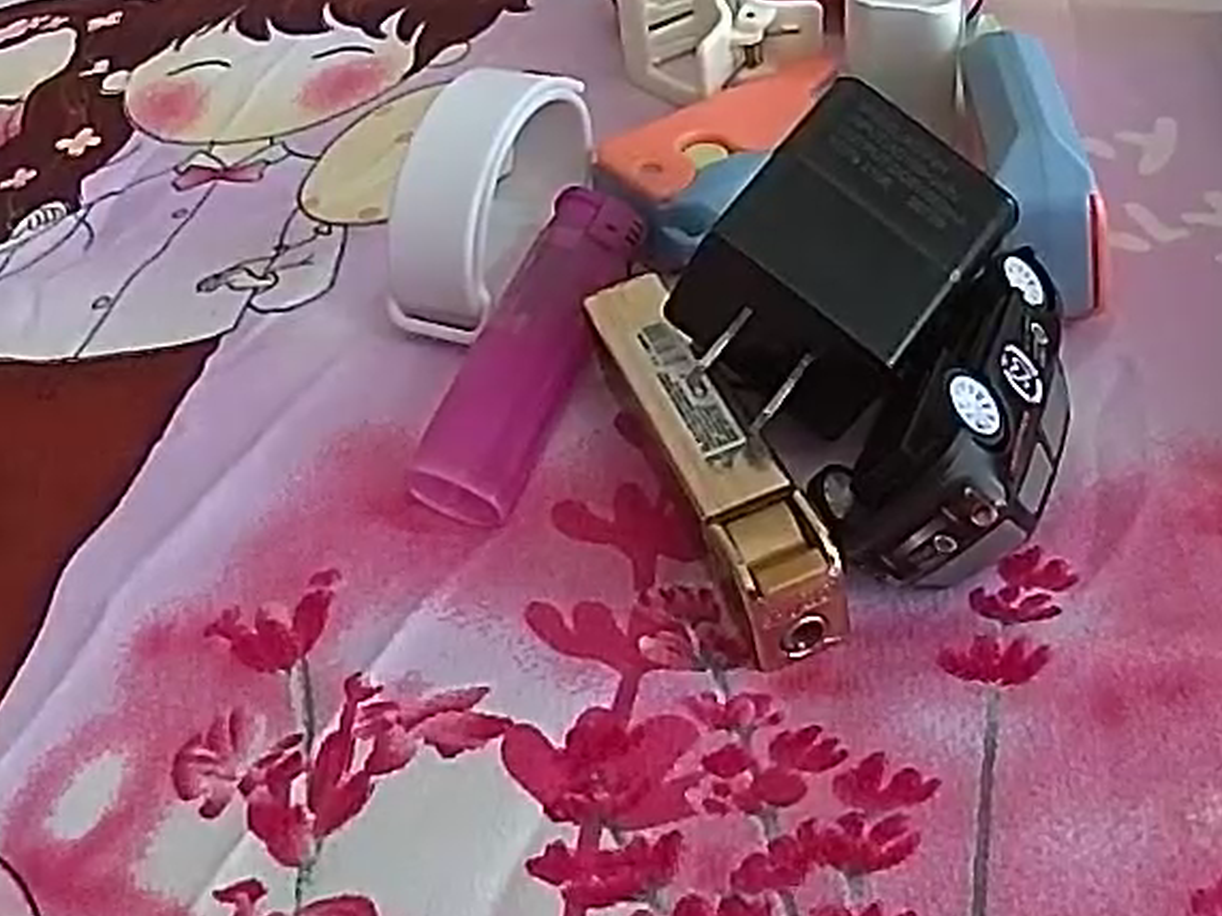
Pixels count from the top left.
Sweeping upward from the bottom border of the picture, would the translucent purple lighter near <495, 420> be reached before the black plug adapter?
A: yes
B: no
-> A
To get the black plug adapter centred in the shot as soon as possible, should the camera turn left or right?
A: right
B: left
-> A
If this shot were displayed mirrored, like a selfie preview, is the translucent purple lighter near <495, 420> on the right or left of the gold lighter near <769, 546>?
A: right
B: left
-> A
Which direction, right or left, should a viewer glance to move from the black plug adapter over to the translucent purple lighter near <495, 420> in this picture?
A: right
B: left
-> B
